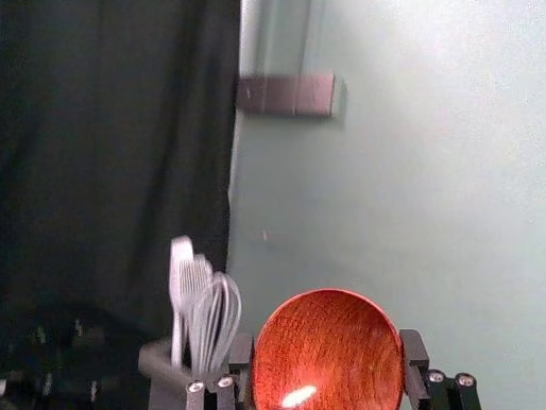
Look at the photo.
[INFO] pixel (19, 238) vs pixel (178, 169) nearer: pixel (19, 238)
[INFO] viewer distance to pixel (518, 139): 69.3 centimeters
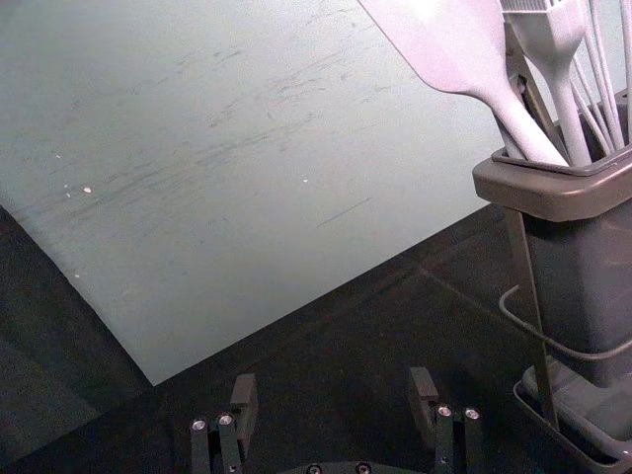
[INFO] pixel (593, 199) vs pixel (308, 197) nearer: pixel (593, 199)
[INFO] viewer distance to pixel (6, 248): 52.9 centimeters
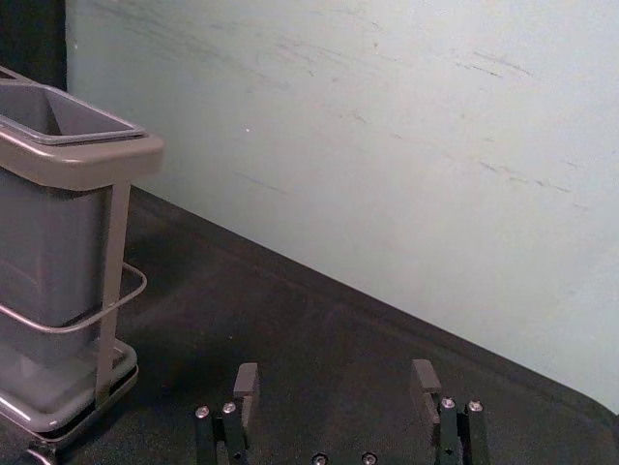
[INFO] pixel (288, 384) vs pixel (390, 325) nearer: pixel (288, 384)
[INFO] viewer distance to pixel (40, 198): 14.4 centimeters
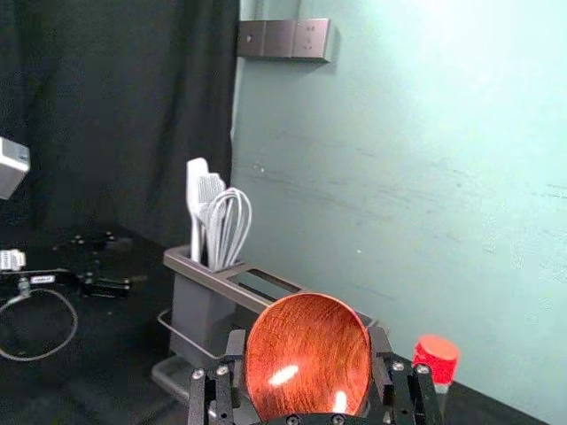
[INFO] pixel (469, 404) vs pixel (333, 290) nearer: pixel (469, 404)
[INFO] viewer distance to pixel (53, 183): 77.7 centimeters
